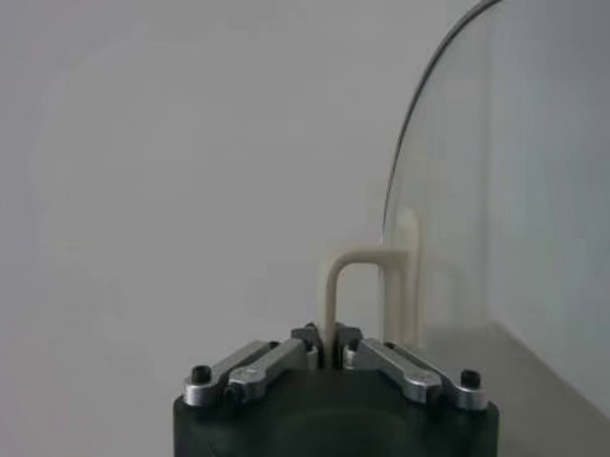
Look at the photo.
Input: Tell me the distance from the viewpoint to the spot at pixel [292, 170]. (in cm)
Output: Around 57.3 cm
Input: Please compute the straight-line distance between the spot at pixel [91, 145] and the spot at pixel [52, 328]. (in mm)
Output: Around 286 mm
